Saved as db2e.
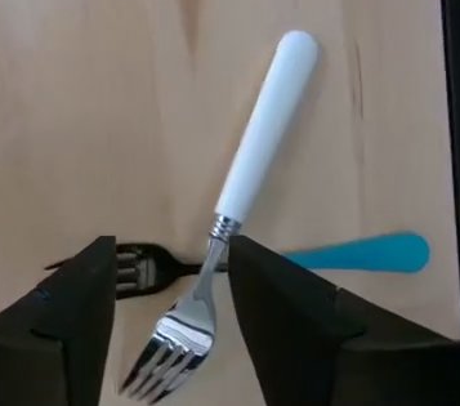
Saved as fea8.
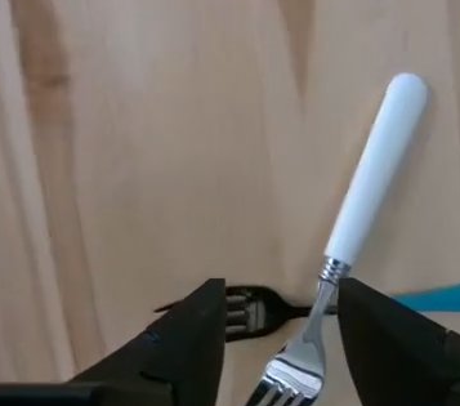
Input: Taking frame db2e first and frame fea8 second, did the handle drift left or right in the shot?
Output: right
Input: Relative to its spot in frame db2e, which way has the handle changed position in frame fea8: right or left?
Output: right
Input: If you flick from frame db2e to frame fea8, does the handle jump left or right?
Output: right
